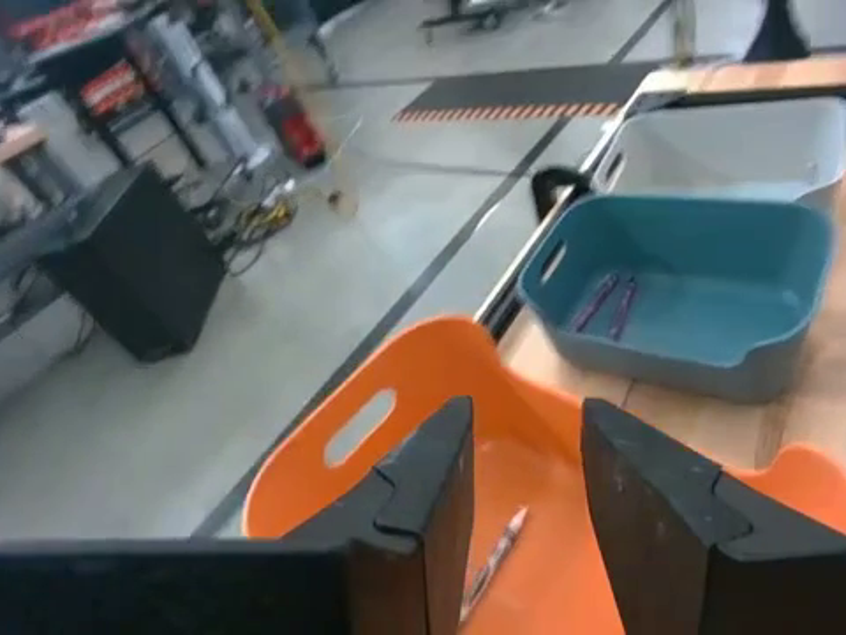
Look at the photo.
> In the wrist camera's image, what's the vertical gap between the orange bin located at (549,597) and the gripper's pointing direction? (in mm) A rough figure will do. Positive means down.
216
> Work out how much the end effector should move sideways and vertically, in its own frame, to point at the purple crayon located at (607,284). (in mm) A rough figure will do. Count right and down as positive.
(106, 89)
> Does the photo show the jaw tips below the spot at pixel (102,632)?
no
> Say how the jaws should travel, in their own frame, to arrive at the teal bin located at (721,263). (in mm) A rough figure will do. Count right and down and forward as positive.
(190, 59, 362)
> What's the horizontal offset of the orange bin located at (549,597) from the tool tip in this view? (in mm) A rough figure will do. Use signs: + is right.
32
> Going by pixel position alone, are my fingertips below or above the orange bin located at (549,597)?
above
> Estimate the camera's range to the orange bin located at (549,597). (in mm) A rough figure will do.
341
